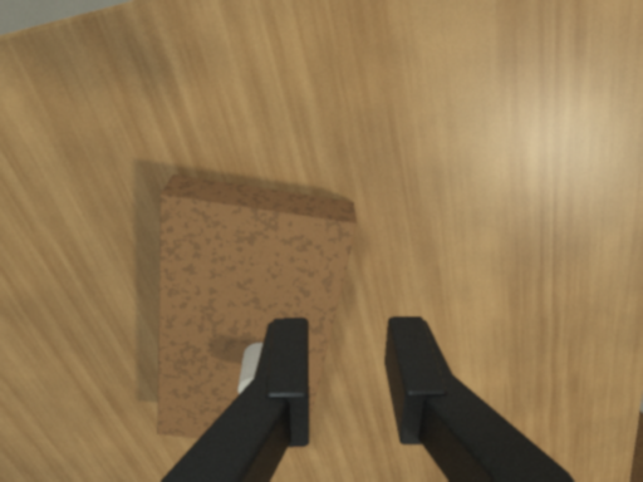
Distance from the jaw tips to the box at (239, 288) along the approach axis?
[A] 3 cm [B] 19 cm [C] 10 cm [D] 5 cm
C
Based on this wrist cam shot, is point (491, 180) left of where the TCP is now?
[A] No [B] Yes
A
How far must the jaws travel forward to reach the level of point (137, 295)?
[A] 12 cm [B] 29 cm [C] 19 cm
A
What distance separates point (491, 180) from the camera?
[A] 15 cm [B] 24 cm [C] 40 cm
B
